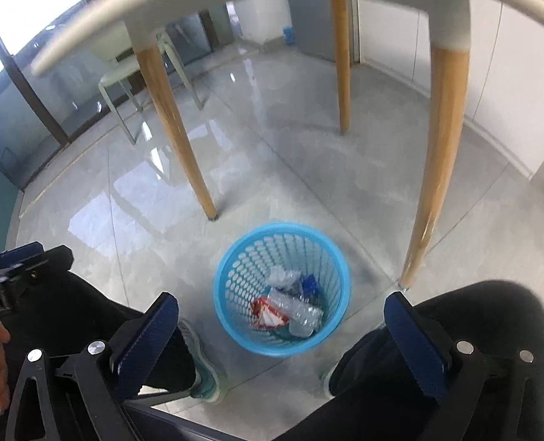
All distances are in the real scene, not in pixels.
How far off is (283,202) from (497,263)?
79.2 cm

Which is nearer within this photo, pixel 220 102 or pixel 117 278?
pixel 117 278

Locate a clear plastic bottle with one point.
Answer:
(300,315)

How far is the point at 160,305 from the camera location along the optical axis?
98 mm

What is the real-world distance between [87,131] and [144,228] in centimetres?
153.8

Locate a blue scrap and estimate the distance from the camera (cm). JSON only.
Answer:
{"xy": [309, 284], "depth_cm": 62.4}

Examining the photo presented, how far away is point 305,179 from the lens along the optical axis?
0.931 metres

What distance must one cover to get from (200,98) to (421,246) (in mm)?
1486

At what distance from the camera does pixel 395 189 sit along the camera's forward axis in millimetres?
835

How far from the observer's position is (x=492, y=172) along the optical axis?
76.9 cm

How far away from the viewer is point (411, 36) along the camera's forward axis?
2.934 ft

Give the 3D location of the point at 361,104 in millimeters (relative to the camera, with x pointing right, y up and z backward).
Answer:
(433, 571, -1114)

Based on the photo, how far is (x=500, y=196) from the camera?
2.332ft

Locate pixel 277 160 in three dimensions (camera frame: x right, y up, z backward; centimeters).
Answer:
(1.9, 23.9, -101.0)

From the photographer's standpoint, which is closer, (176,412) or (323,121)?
(176,412)

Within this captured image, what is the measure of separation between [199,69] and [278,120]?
3.744 feet

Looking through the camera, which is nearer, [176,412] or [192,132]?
[176,412]

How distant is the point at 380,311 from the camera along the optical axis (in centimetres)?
64.3

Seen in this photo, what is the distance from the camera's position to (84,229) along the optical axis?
42.50 inches
